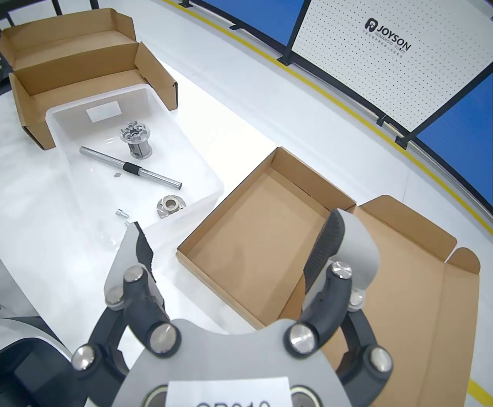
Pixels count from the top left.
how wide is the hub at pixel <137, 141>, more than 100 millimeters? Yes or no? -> no
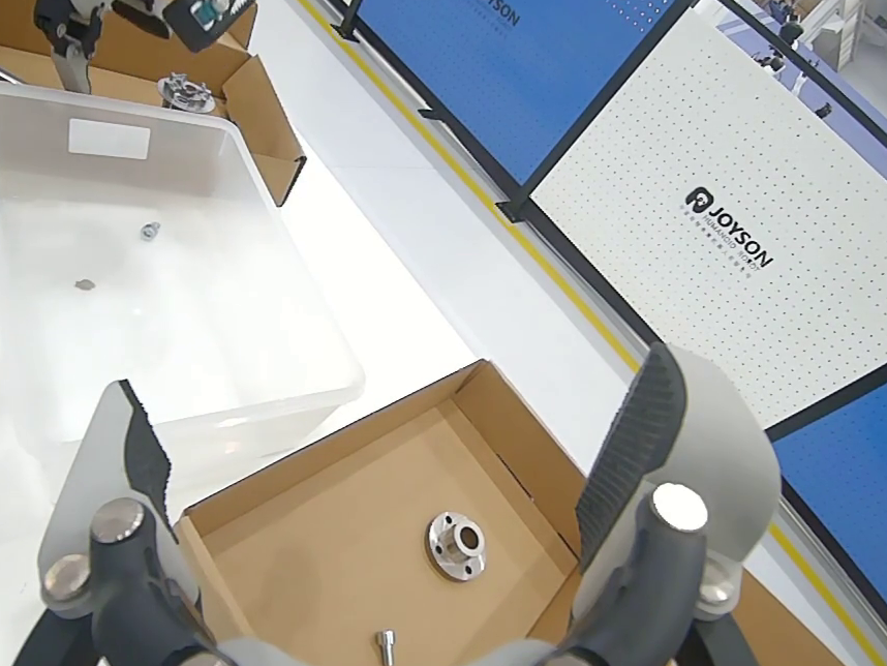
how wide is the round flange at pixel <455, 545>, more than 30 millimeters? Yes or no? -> yes
